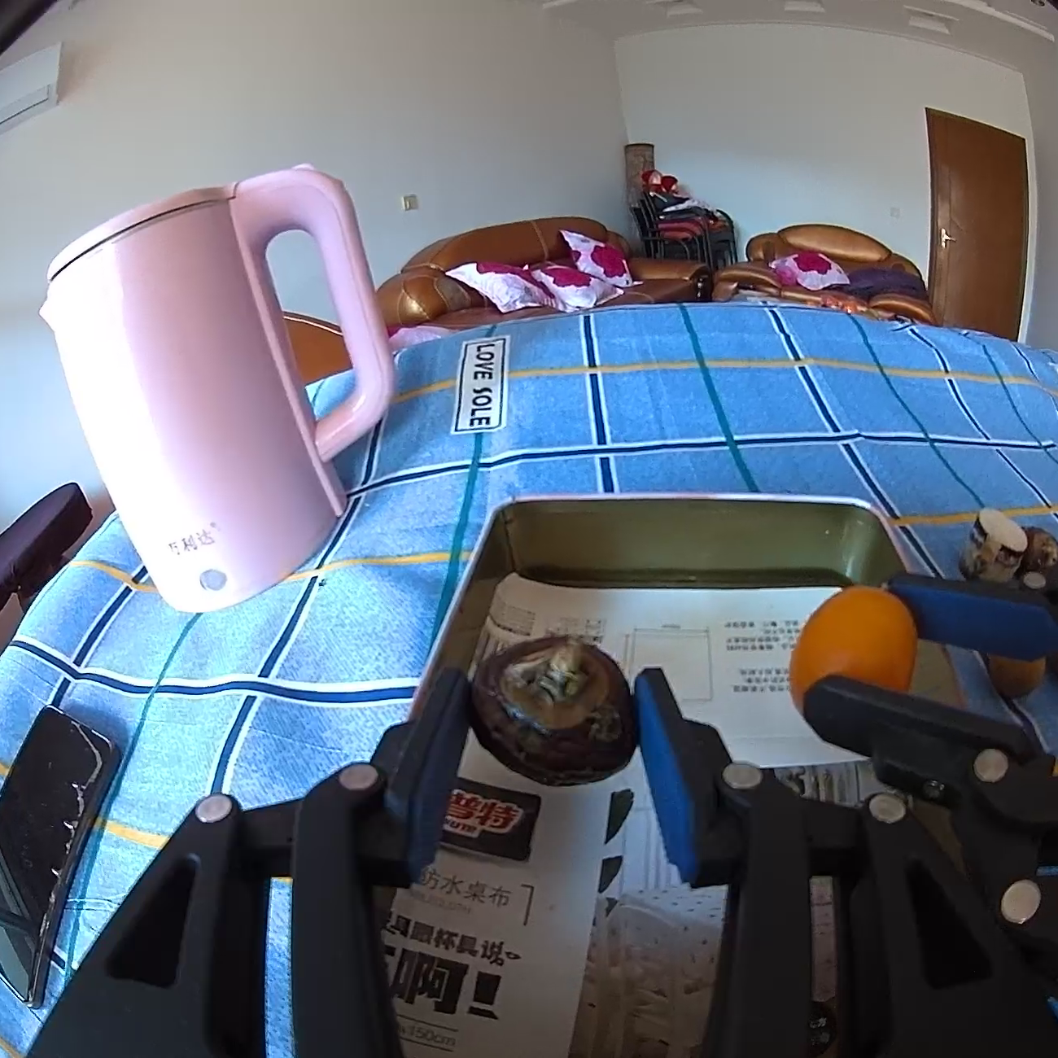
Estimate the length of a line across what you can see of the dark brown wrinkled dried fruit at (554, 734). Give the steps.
Real size ≈ 3.4 cm
Edge pixels: (545, 638), (560, 786)
Apparent size = sqrt((560 - 545)^2 + (786 - 638)^2) = 149 px
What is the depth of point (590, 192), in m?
3.063
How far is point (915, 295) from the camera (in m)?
2.316
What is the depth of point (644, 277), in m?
2.813
